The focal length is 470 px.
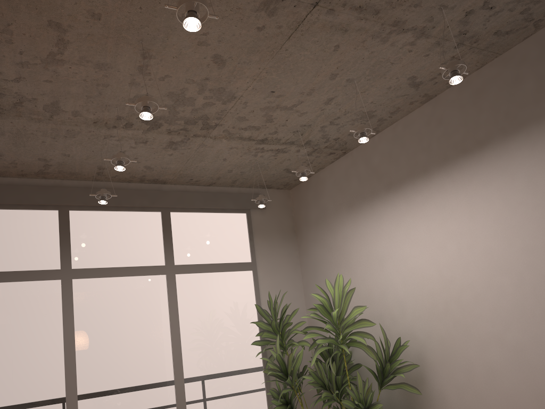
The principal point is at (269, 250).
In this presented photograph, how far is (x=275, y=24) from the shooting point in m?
2.70

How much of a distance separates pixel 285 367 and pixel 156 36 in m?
3.03

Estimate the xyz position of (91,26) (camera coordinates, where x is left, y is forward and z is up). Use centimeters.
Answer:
(96, 254, 121)

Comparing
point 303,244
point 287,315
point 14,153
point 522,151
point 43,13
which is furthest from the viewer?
point 303,244

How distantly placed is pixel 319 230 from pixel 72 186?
267 cm

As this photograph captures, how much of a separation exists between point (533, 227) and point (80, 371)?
3.97 m

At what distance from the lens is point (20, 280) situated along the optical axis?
14.2 feet

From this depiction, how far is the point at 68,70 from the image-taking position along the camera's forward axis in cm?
290

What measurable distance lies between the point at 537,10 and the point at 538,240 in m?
1.43

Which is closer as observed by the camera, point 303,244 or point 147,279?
point 147,279

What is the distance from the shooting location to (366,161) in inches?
182

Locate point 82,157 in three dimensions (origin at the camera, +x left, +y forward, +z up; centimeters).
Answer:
(167, 421, 83)

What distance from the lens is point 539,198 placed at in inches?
122

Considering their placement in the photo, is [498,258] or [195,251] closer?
[498,258]

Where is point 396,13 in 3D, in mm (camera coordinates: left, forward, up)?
(-740, 2729, 1373)

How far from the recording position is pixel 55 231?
15.0 ft

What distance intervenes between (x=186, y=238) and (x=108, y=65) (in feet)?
8.13

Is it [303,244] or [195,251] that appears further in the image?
[303,244]

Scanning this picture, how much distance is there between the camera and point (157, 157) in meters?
4.41

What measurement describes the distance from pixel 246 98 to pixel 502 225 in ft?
6.77

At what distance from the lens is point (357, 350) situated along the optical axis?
15.8 ft

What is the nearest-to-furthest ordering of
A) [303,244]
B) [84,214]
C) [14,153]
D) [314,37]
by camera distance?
[314,37]
[14,153]
[84,214]
[303,244]

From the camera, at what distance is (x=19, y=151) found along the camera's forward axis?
3946 mm
